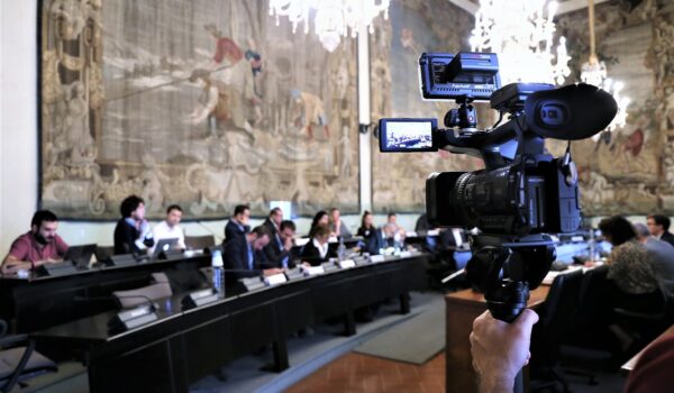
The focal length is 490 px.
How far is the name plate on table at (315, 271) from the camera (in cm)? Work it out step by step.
Endpoints: (304, 272), (324, 269)
Real span ≈ 19.0 cm
Span in the image = sqrt((324 - 304)^2 + (272 - 269)^2) = 20 px
Depth = focal length * real span / span in the image = 490 * 19.0 / 20 = 465.5 cm
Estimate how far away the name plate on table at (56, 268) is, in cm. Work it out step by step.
Endpoints: (35, 271), (75, 266)
Real span ≈ 33.4 cm
Span in the image = sqrt((75 - 35)^2 + (271 - 266)^2) = 40 px
Depth = focal length * real span / span in the image = 490 * 33.4 / 40 = 409.1 cm
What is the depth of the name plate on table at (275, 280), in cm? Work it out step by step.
Endpoints: (264, 282), (286, 277)
Real span ≈ 18.2 cm
Span in the image = sqrt((286 - 264)^2 + (282 - 277)^2) = 23 px
Depth = focal length * real span / span in the image = 490 * 18.2 / 23 = 387.7 cm
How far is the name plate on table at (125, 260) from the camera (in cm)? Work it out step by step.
Endpoints: (111, 261), (136, 259)
Real span ≈ 24.8 cm
Span in the image = sqrt((136 - 111)^2 + (261 - 259)^2) = 25 px
Depth = focal length * real span / span in the image = 490 * 24.8 / 25 = 486.1 cm
